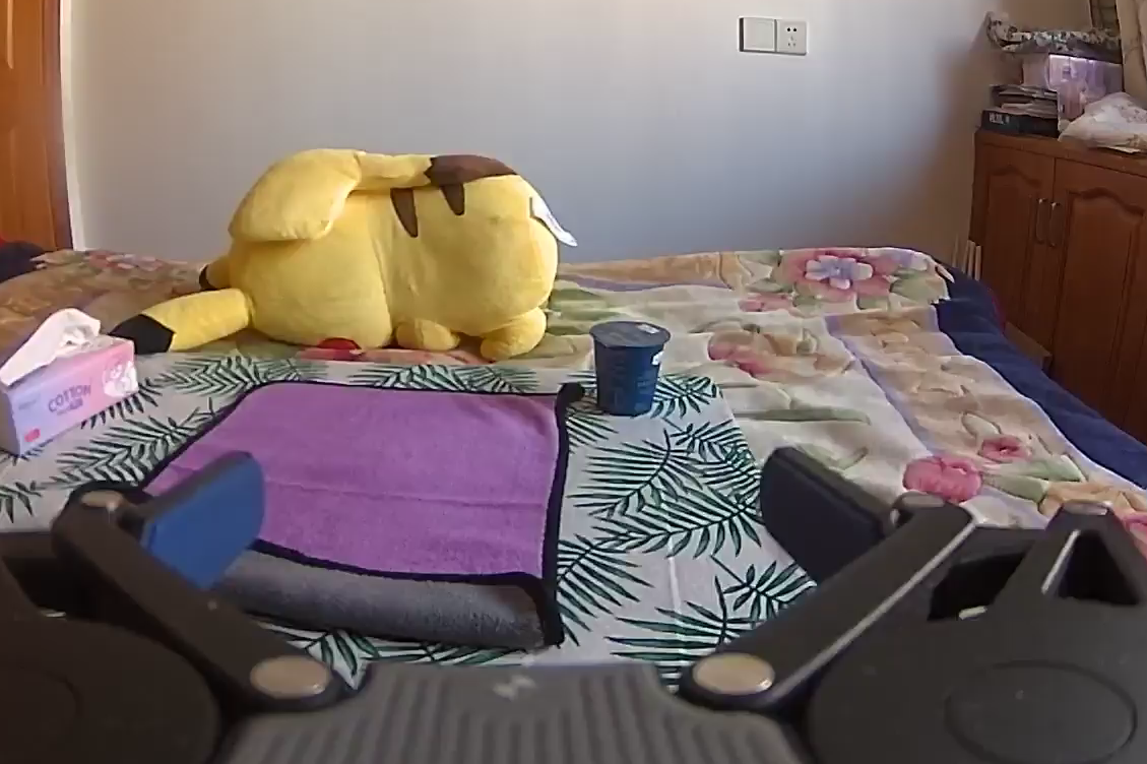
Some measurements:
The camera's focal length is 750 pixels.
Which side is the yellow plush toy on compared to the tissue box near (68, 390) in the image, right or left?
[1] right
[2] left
1
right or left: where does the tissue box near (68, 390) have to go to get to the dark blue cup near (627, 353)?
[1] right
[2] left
1
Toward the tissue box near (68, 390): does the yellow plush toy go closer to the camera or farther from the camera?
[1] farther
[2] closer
2
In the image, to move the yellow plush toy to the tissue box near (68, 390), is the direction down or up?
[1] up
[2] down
2
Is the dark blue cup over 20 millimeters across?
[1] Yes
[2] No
1
